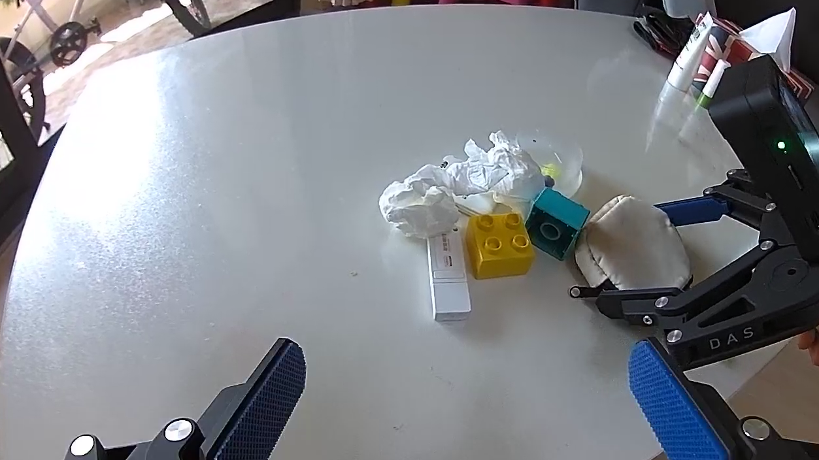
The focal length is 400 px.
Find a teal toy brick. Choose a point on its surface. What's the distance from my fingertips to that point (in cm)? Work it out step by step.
Where the fingertips would meet: at (467, 339), depth ≈ 13.1 cm
Teal toy brick: at (555, 223), depth ≈ 22.9 cm
Ahead = object depth - fingertip depth = 22.9 - 13.1 = 9.8 cm
Right of the fingertips ≈ 5.0 cm
Down from the fingertips ≈ -4.1 cm
Total distance = sqrt(ahead^2 + right^2 + down^2) = sqrt(9.8^2 + 5.0^2 + (-4.1)^2) = 11.7 cm
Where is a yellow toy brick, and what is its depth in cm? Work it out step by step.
Position in the image: (501, 249)
Edges: (496, 214), (502, 275)
Span in the image = sqrt((502 - 496)^2 + (275 - 214)^2) = 61 px
Physical span ≈ 3.5 cm
Depth = focal length * physical span / span in the image = 400 * 3.5 / 61 = 23.0 cm
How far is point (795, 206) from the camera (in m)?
0.117
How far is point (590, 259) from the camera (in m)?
0.228
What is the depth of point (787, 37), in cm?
33.9
